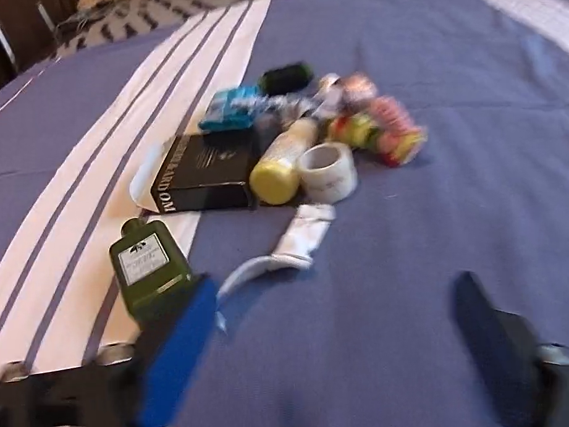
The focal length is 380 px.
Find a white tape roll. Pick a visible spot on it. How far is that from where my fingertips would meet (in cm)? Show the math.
Where the fingertips would meet: pixel (335, 289), depth ≈ 12.9 cm
White tape roll: pixel (328, 171), depth ≈ 23.6 cm
Ahead = object depth − fingertip depth = 23.6 − 12.9 = 10.7 cm
Right of the fingertips ≈ -0.3 cm
Down from the fingertips ≈ -4.4 cm
Distance = √(ahead² + right² + down²) = √(10.7² + (-0.3)² + (-4.4)²) = 11.6 cm
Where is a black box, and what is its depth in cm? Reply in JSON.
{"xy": [207, 173], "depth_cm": 25.5}
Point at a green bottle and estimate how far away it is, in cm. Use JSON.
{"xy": [151, 269], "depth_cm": 17.8}
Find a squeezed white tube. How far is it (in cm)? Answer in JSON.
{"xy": [303, 238], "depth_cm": 21.4}
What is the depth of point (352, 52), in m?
0.452
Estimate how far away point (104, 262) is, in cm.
22.4
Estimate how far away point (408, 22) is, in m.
0.541
